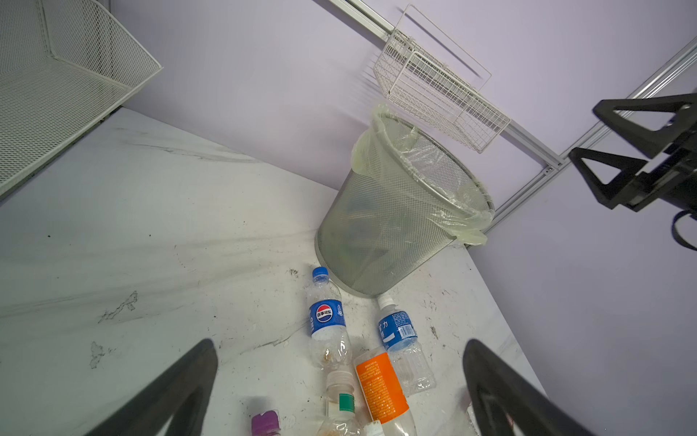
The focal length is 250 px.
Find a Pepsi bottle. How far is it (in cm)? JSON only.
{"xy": [330, 346], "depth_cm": 37.0}
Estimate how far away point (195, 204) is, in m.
0.472
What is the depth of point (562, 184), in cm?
78.3
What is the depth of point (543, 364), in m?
0.708
